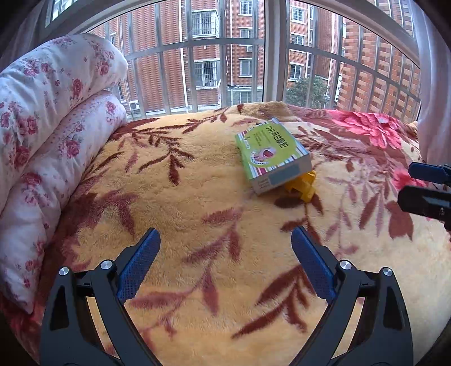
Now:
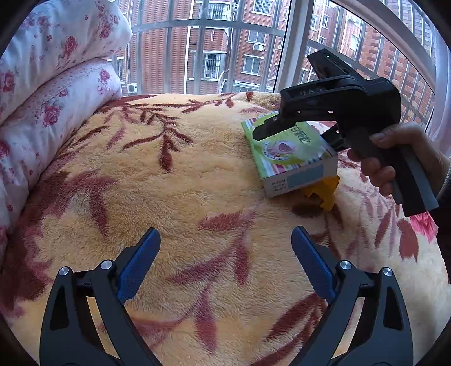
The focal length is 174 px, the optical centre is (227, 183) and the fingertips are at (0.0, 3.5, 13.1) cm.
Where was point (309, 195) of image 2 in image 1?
[290, 190]
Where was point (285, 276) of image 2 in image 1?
[269, 254]
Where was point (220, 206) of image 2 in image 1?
[217, 205]
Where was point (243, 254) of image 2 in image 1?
[235, 239]
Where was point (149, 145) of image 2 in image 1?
[160, 165]
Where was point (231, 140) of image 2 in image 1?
[225, 152]
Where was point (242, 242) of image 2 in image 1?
[234, 230]
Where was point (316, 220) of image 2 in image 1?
[296, 209]
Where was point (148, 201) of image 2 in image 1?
[164, 207]
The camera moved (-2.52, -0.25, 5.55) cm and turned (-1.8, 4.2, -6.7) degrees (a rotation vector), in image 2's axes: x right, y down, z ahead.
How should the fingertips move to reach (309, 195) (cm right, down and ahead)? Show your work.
Match in image 1: (290, 190)
Lens distortion: too large to triangulate
Estimated depth ~ 18.4 cm
Right of the camera ~ 9.6 cm
Down from the camera ~ 1.4 cm
From the fingertips = (right, down, depth) - fingertips = (9.6, 1.4, 18.4) - (0.0, 3.5, 13.1) = (9.6, -2.1, 5.3) cm
Would closing now pinch that exact spot? no
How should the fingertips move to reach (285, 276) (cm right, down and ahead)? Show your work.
Match in image 1: (269, 254)
Lens distortion: too large to triangulate
Estimated depth ~ 12.6 cm
Right of the camera ~ 4.9 cm
Down from the camera ~ 8.0 cm
From the fingertips = (right, down, depth) - fingertips = (4.9, 8.0, 12.6) - (0.0, 3.5, 13.1) = (4.9, 4.5, -0.5) cm
Would closing now pinch that exact spot? no
